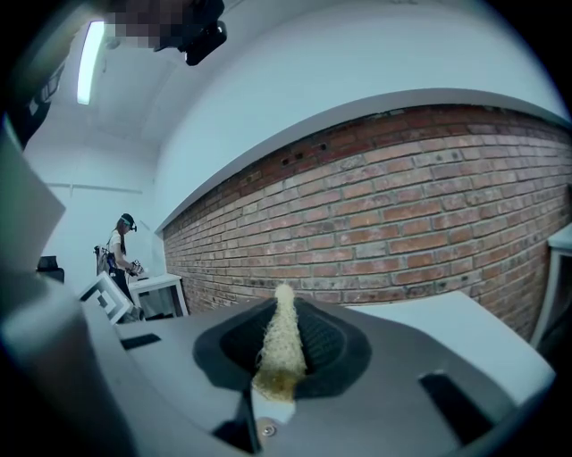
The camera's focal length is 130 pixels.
### What is the depth value of point (x=256, y=199)? Tell me briefly.
From the viewpoint of this photo, point (x=256, y=199) is 70.3 cm away.

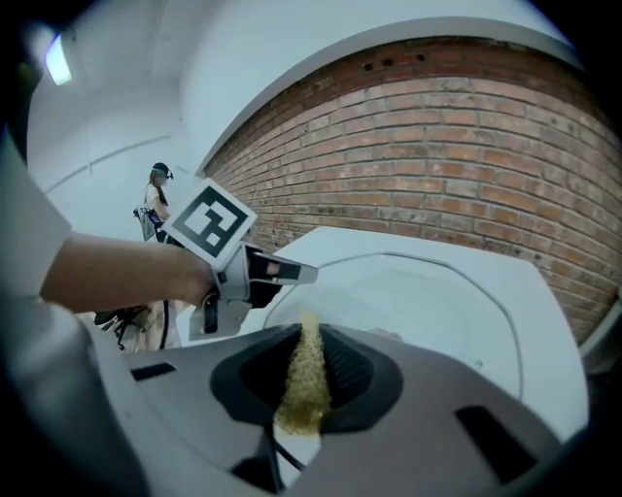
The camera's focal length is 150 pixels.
### What is the depth value of point (x=314, y=118)? Tell me briefly.
From the viewpoint of this photo, point (x=314, y=118) is 52.5 cm away.

